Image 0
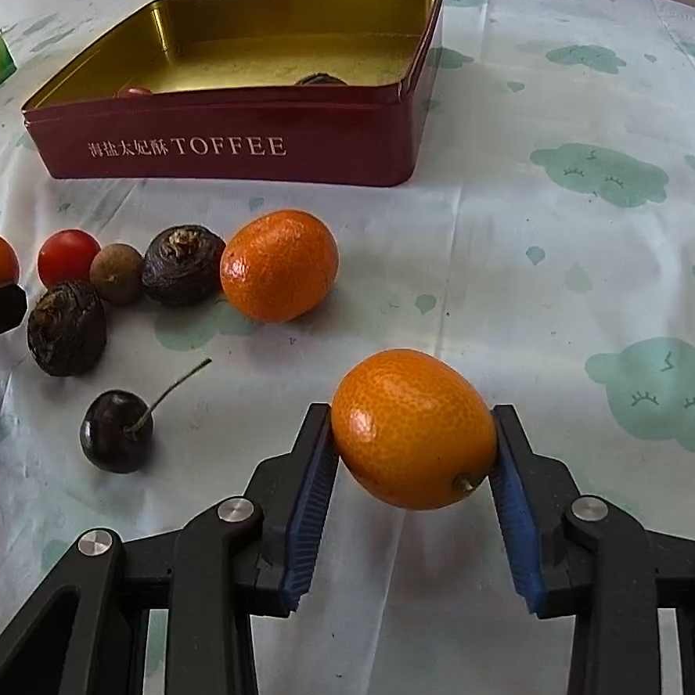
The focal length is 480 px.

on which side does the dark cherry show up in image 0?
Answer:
Left.
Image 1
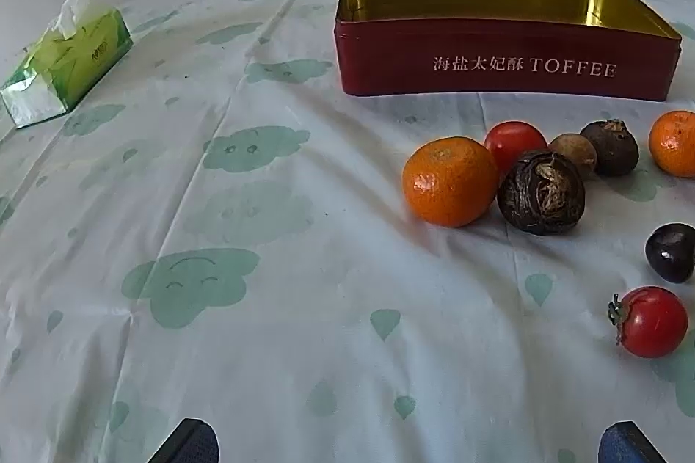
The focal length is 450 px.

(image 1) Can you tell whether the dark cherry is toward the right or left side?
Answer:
Right.
